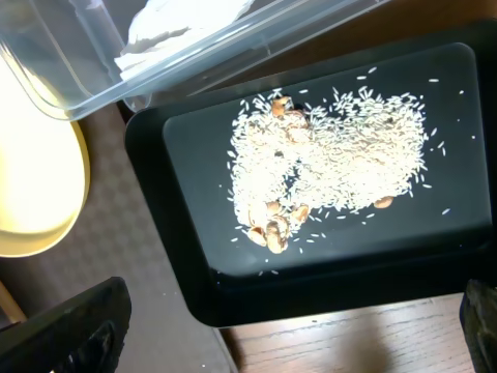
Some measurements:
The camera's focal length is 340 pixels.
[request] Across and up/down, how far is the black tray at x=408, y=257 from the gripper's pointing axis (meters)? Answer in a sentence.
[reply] It's 0.101 metres to the right and 0.107 metres down.
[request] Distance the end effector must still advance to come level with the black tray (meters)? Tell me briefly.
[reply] About 0.167 metres.
